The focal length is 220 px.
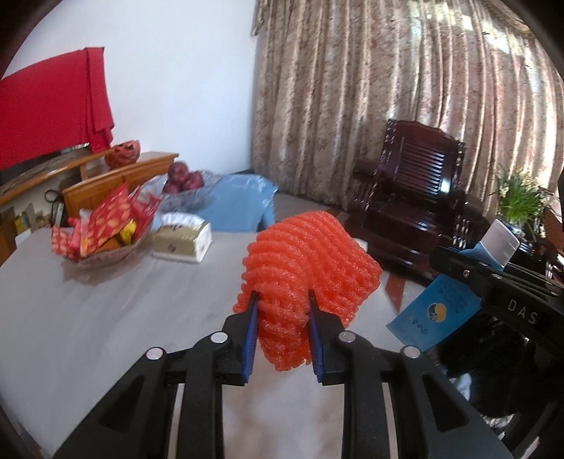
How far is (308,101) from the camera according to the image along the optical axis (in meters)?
1.789

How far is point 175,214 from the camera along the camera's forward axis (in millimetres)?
432

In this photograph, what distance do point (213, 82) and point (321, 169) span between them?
1.413m

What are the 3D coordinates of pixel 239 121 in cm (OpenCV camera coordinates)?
(-48.2, -133.9, 213.5)

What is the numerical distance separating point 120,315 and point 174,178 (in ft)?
1.462

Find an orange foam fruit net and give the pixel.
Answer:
[310, 261]

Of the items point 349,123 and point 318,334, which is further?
point 349,123

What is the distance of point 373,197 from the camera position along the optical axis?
125.2cm

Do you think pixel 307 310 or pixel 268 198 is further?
pixel 268 198

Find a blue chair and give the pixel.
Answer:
(240, 205)

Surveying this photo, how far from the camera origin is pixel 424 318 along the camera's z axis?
5.74 inches

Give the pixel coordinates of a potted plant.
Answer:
[517,198]

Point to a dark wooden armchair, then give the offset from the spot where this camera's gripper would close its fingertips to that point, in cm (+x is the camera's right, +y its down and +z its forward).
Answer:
(415, 198), offset (104.0, -36.5, 130.3)

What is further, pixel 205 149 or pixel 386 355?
pixel 205 149

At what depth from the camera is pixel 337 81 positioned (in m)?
1.559

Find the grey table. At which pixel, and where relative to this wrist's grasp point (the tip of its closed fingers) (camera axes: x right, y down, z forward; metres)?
(106, 311), offset (-0.314, 0.091, 0.144)

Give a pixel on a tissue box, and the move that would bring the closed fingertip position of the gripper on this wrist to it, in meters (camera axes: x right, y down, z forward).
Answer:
[182, 242], offset (-0.201, -0.031, 0.271)

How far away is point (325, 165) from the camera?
78.28 inches

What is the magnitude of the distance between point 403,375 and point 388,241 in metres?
1.240

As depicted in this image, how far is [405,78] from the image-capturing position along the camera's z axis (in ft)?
4.135

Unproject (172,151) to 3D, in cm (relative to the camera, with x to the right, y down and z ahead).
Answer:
(-96.4, -78.6, 161.3)

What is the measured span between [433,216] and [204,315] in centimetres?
151.9

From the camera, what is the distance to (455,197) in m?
1.090
